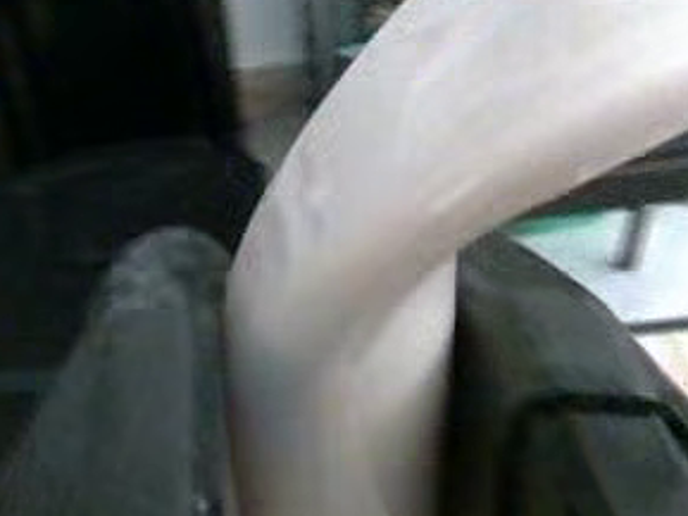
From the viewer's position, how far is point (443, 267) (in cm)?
6.9

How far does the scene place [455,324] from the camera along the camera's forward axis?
0.074 meters

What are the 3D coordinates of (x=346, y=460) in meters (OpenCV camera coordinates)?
(0.000, 0.016, 0.076)

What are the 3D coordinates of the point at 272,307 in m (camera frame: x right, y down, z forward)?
(-0.005, 0.004, 0.070)

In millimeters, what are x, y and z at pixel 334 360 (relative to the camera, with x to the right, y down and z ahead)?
(-1, 7, 70)

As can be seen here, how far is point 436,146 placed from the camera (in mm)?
64

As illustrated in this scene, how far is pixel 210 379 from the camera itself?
6.6cm

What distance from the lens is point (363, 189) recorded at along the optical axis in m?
0.066

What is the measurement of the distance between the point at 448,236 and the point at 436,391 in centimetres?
1.5

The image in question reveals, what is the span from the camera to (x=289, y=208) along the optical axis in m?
0.071

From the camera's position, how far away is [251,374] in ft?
0.240

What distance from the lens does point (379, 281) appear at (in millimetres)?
67

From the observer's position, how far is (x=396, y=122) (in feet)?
0.215
